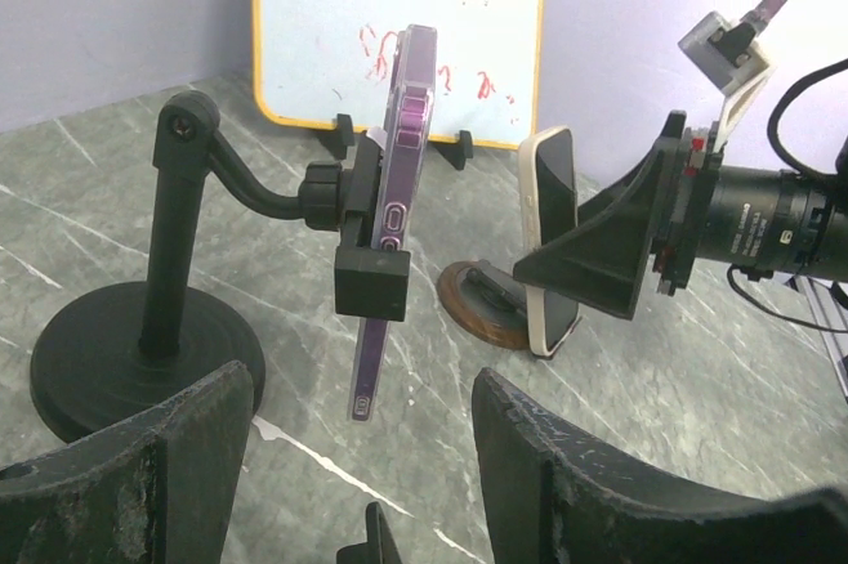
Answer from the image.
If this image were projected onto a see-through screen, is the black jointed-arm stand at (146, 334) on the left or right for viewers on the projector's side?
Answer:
left
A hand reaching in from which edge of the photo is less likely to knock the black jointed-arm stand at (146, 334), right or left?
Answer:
right
